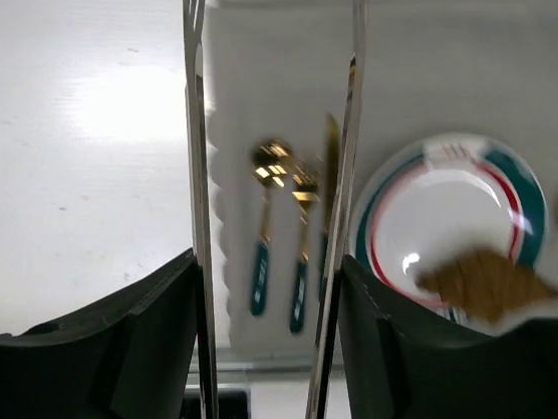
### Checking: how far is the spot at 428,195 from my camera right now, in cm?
39.0 centimetres

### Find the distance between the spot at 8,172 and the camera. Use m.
0.379 metres

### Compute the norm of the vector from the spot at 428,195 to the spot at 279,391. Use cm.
27.3 centimetres

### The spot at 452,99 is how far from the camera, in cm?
37.3 centimetres

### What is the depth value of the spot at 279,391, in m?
0.448 metres

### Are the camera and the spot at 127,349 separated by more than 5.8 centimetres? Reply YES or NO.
YES

